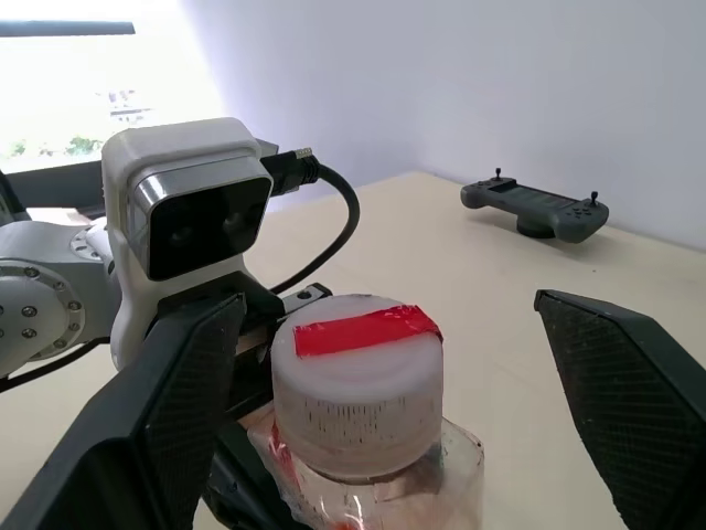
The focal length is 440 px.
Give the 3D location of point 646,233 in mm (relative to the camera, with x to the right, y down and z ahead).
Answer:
(409, -48, 590)

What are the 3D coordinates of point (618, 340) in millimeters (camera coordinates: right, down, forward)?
(46, 12, 73)

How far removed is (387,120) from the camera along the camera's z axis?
0.878 meters

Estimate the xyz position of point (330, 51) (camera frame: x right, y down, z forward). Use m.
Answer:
(-0.042, -0.459, 0.908)

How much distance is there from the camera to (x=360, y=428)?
93 mm

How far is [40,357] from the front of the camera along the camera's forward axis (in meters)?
0.219

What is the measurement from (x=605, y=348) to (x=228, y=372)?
0.240 feet

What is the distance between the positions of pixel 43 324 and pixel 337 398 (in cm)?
18.8

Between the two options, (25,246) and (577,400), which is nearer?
(577,400)

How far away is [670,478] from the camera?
6.2 centimetres

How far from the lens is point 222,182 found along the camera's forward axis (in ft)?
0.411

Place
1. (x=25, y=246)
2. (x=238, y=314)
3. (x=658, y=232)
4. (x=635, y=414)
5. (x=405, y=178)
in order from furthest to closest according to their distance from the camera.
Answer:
(x=405, y=178) > (x=658, y=232) > (x=25, y=246) > (x=238, y=314) > (x=635, y=414)

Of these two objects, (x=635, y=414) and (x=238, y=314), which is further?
(x=238, y=314)

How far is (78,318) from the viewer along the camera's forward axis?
0.216m

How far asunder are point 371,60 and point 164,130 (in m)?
0.815

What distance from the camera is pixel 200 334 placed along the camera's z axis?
7.6 centimetres

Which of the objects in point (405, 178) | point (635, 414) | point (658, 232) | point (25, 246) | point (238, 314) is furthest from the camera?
point (405, 178)

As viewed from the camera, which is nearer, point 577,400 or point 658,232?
point 577,400

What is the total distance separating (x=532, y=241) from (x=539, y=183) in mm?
148

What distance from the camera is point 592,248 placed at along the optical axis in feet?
1.854

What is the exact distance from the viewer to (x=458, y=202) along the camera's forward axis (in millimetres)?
731

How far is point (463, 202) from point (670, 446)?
2.049 feet

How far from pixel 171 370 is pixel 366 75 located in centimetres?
90.1
